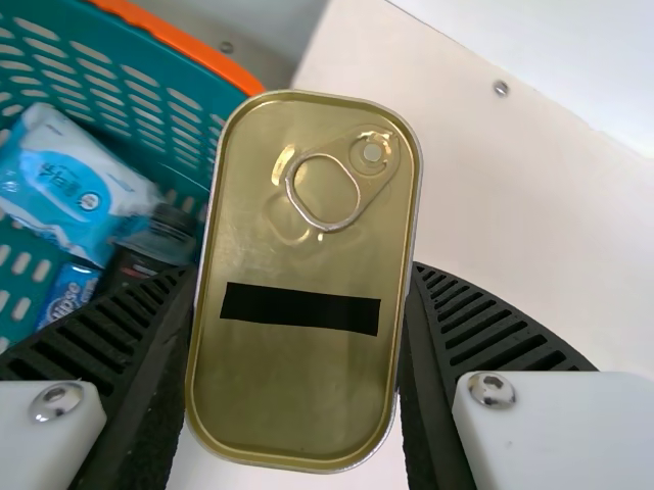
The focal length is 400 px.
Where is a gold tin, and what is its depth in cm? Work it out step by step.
Pixel: (290, 398)
Endpoints: (281, 469), (326, 95)
Size in pixels = √((326 − 281)² + (469 − 95)²) = 377 px
Real size ≈ 10.6 cm
Distance = focal length × real size ÷ size in pixels = 400 × 10.6 ÷ 377 = 11.2 cm
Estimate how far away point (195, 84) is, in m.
0.264
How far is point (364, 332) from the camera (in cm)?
11.2
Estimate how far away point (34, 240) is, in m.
0.362
